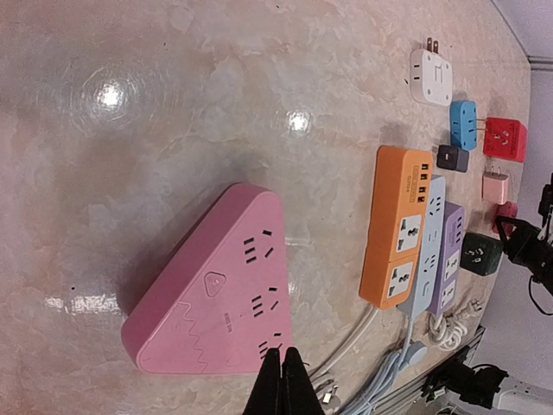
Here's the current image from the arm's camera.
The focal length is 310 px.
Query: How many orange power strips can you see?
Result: There is one orange power strip.
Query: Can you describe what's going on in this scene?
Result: A collection of colorful power strips and small plug adapters is laid out on a shiny, marble-patterned surface. Most of them are grouped toward the right, with some pale cables nearby, while a pink one sits apart from the rest. Dark gripper fingers poke into view at the bottom edge.
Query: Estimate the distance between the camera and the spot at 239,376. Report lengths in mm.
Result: 249 mm
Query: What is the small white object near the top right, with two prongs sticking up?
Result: It is a white plug adapter.
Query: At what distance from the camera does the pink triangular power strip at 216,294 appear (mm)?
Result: 171 mm
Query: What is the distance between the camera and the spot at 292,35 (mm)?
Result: 198 mm
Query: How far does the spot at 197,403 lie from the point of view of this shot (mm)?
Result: 232 mm
